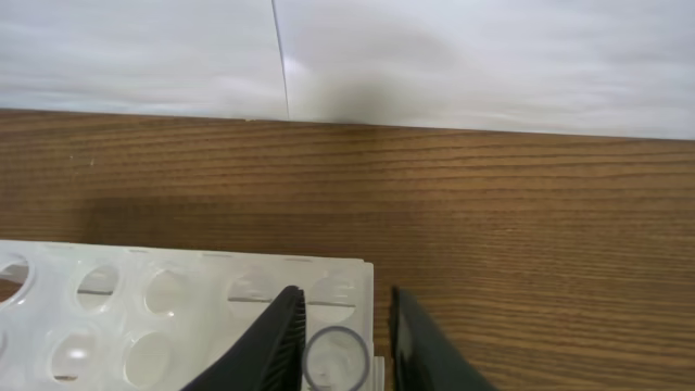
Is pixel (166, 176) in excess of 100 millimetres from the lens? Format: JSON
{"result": true}
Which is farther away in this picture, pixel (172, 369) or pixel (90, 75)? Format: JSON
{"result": "pixel (90, 75)"}
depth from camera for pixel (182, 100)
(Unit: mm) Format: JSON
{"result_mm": 268}
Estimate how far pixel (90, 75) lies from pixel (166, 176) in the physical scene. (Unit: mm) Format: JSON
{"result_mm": 88}
